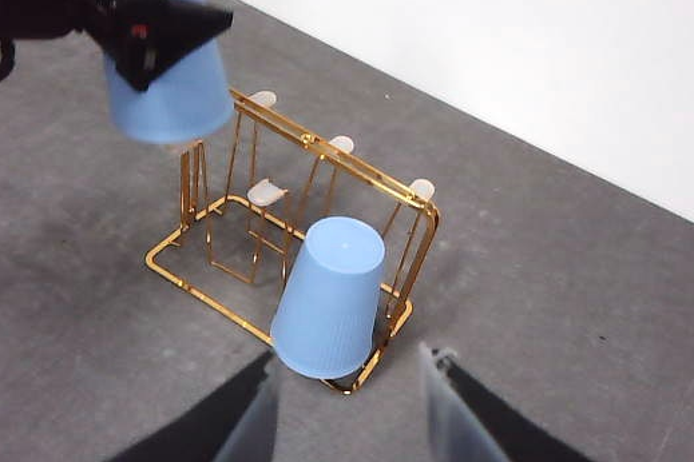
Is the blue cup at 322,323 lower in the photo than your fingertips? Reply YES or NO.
NO

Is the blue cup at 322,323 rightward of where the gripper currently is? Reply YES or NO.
NO

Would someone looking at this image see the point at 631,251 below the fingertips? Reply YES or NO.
NO

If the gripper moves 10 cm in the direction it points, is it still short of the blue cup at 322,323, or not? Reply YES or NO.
YES

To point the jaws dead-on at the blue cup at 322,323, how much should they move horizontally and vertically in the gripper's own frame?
left: 2.8 cm, down: 12.9 cm

